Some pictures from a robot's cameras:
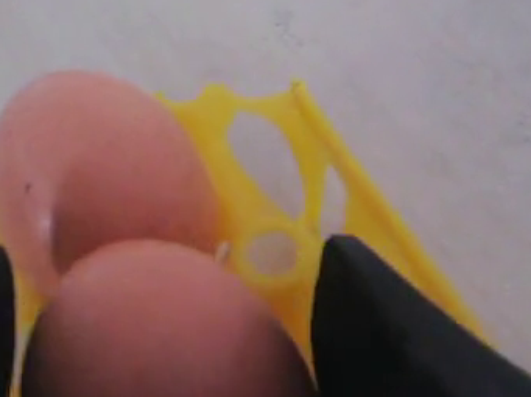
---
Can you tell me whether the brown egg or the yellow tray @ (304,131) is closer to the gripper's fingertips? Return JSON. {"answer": "brown egg"}
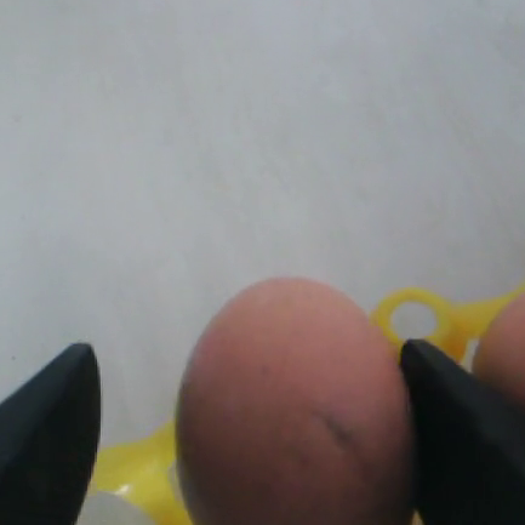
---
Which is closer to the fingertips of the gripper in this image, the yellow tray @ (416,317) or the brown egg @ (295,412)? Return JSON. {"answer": "brown egg"}
